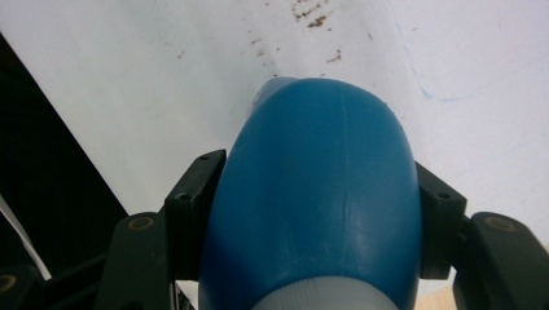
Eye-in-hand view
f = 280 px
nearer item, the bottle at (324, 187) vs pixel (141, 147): The bottle at (324, 187).
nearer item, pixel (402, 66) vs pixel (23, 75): Pixel (402, 66).
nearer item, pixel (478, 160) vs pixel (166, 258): Pixel (166, 258).
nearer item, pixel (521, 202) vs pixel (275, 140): Pixel (275, 140).
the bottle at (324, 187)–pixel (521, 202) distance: 32.8 cm.
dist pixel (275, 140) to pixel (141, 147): 21.7 cm.
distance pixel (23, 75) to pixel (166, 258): 41.8 cm.
